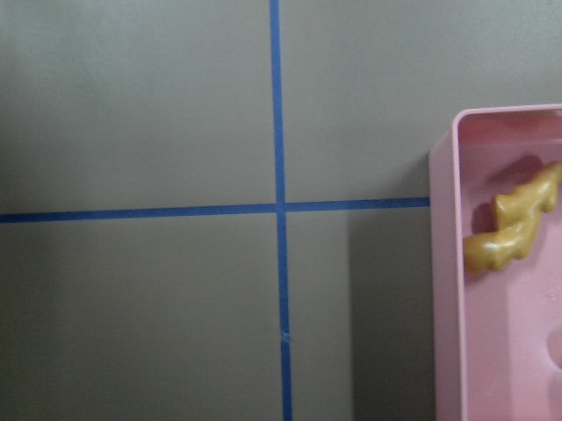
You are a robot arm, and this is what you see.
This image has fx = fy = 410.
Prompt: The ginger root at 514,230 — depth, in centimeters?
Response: 38.0 cm

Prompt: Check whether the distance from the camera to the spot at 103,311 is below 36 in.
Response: yes

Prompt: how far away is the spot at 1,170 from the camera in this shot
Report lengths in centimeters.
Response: 45.6 cm

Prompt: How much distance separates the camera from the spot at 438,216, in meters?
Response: 0.380 m

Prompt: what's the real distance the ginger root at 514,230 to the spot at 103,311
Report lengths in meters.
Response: 0.423 m

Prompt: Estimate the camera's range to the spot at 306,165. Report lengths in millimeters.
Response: 427 mm

